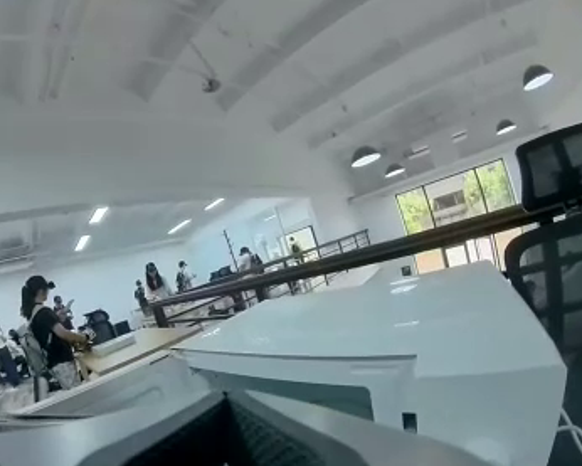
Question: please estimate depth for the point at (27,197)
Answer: 153.6 cm

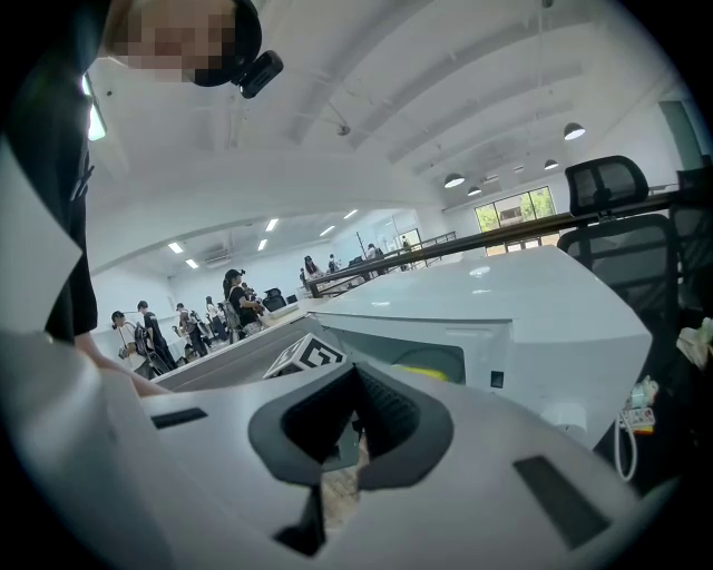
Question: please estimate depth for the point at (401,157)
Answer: 369.8 cm

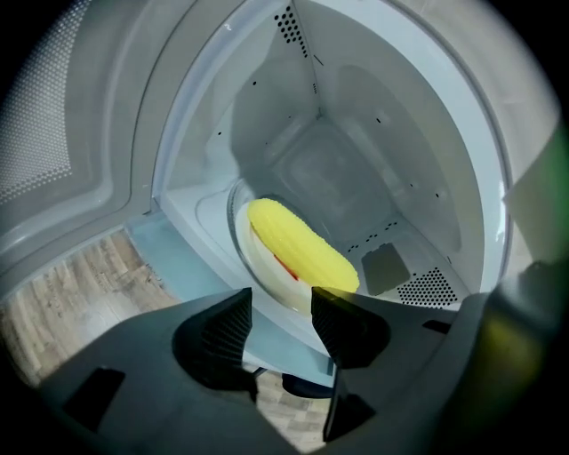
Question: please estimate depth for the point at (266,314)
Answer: 12.1 cm

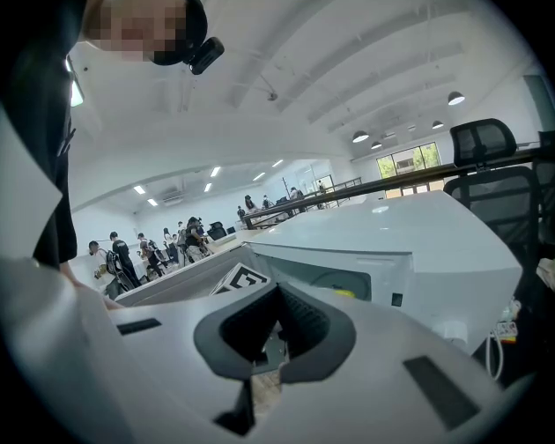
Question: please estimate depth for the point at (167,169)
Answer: 181.0 cm

